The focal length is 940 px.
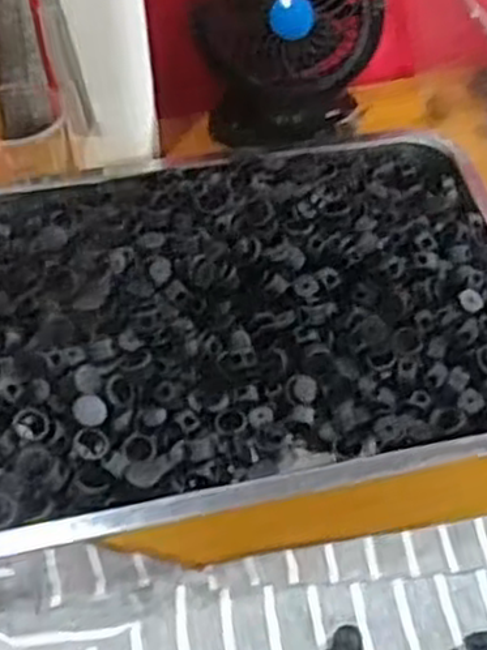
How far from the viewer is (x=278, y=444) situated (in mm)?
492

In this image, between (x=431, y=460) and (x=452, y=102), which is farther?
(x=452, y=102)

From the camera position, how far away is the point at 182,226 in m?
0.53

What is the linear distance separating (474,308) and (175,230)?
172mm

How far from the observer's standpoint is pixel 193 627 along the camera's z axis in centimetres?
43.8

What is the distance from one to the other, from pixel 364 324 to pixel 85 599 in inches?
7.60

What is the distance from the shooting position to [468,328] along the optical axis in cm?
50.0

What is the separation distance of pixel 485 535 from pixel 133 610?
0.17 meters

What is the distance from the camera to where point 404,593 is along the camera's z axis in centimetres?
44.2

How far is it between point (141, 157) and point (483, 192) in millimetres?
231

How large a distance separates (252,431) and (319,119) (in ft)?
0.88

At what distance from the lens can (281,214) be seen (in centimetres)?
53.1

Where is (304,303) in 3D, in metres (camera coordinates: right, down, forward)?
(0.034, -0.012, 0.509)

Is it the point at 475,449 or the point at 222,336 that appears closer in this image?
the point at 475,449

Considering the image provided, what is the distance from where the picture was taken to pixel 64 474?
1.519 ft

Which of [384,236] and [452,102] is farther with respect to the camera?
[452,102]

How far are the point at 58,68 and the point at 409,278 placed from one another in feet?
0.82

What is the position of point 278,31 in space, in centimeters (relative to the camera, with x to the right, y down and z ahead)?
(2.3, -19.4, 60.8)

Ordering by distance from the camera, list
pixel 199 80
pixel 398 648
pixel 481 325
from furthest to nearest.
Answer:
pixel 199 80 → pixel 481 325 → pixel 398 648

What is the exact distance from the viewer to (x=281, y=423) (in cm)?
49.3

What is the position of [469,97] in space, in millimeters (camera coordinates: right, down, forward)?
(163, -165, 656)

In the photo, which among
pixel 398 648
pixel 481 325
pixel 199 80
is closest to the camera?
pixel 398 648

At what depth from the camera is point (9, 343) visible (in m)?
0.51
